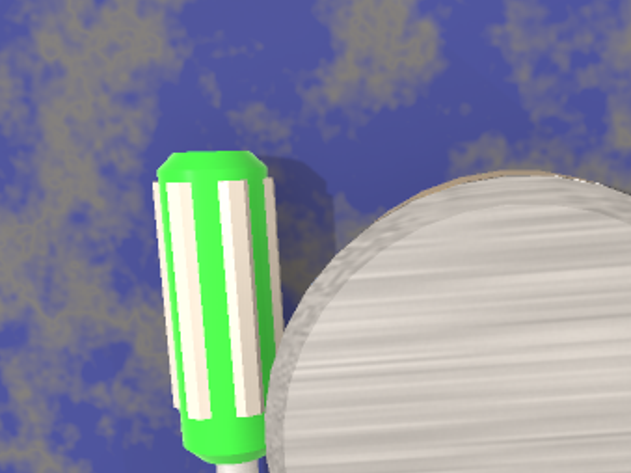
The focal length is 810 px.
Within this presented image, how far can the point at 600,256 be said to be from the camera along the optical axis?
0.379 ft

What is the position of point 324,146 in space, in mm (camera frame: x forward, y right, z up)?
(157, 2, 17)

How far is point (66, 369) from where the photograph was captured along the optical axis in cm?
17.2

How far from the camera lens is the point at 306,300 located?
0.420ft

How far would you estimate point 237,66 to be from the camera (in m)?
0.159

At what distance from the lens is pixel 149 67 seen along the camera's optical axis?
162mm

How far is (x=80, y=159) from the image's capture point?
166mm

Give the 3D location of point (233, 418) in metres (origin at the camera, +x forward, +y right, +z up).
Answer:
(0.146, -0.014, -0.033)

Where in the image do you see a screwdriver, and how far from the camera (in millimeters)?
[228,373], 145 millimeters

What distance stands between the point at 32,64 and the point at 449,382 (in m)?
0.101

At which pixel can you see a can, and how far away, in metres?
(527, 414), 0.120 metres

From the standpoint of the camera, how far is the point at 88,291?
169mm

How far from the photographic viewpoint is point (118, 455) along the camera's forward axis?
0.172m
